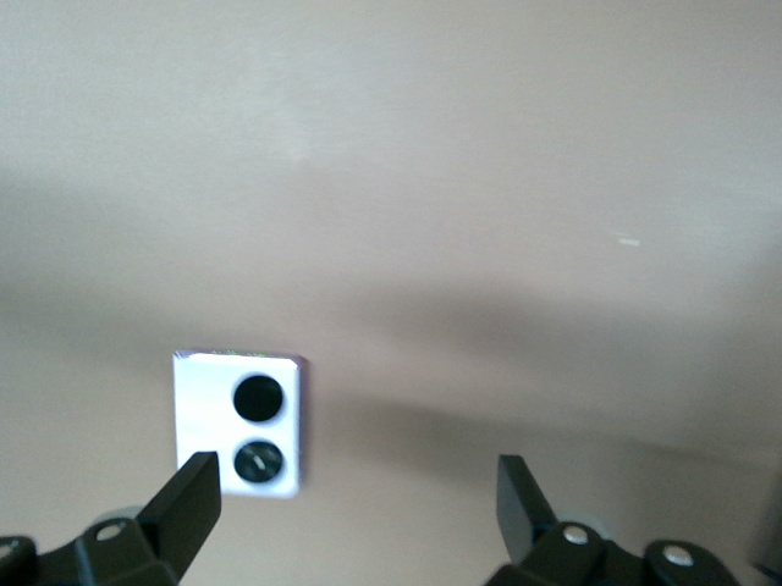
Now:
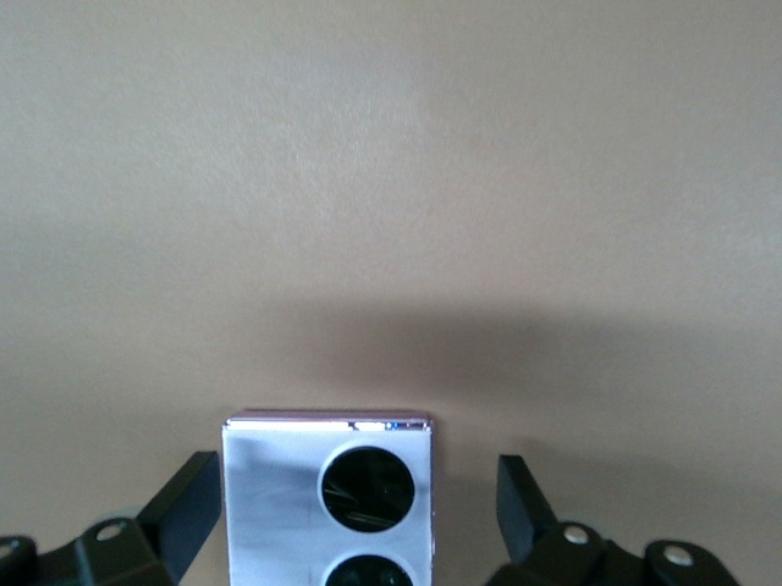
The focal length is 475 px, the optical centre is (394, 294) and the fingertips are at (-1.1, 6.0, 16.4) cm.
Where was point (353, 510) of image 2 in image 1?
[249, 409]
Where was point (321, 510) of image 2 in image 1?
[232, 408]
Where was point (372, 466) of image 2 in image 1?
[260, 385]
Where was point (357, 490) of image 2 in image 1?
[252, 398]
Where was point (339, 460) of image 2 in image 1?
[246, 383]
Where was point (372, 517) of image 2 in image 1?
[259, 413]
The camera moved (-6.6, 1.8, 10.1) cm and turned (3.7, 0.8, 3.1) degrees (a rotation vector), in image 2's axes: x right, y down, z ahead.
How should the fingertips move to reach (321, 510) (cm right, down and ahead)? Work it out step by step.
Same point in image 1: (232, 408)
Lens distortion: small
With the camera's turn undone = (232, 408) rotated by (-3.7, -0.8, -3.1) degrees = (229, 451)
Shift in x = 229 - 321 = -92 px
Pixels from centre = 229 - 394 = -165 px
Depth = (focal length * move right - pixels from centre * move ahead) / shift = (475 * (-6.6) - (-165) * 10.1) / (-92) = (-3135 - (-1666.5)) / (-92) = -1468.5 / (-92) = 16.0 cm
Right of the camera = (x - centre x) * depth / focal length = (321 - 394) * 16.0 / 475 = -2.5 cm
Down from the camera = (y - centre y) * depth / focal length = (510 - 294) * 16.0 / 475 = 7.3 cm
From the fingertips = (right, down, depth) - fingertips = (-2.5, 7.3, 16.0) - (-1.1, 6.0, 16.4) = (-1.4, 1.3, -0.4) cm
Is that point where the fingertips would close? maybe
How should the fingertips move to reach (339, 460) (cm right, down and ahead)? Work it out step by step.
Same point in image 1: (246, 383)
Lens distortion: small
With the camera's turn undone = (246, 383) rotated by (-3.7, -0.8, -3.1) degrees = (242, 424)
Shift in x = 242 - 339 = -97 px
Pixels from centre = 242 - 394 = -152 px
Depth = (focal length * move right - pixels from centre * move ahead) / shift = (475 * (-6.6) - (-152) * 10.1) / (-97) = (-3135 - (-1535.2)) / (-97) = -1599.8 / (-97) = 16.5 cm
Right of the camera = (x - centre x) * depth / focal length = (339 - 394) * 16.5 / 475 = -1.9 cm
Down from the camera = (y - centre y) * depth / focal length = (460 - 294) * 16.5 / 475 = 5.8 cm
From the fingertips = (right, down, depth) - fingertips = (-1.9, 5.8, 16.5) - (-1.1, 6.0, 16.4) = (-0.8, -0.2, 0.1) cm
Is that point where the fingertips would close? yes
